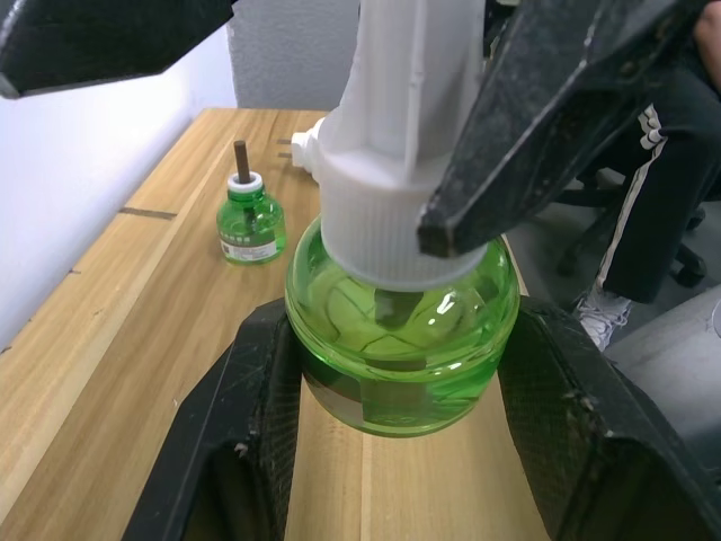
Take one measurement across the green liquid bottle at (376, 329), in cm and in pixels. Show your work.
True span ≈ 3.7 cm
Endpoints: (291, 320), (505, 344)
Span in the image = sqrt((505 - 291)^2 + (344 - 320)^2) = 215 px
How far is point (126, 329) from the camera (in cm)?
25.0
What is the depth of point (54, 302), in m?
0.27
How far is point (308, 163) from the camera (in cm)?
37.8
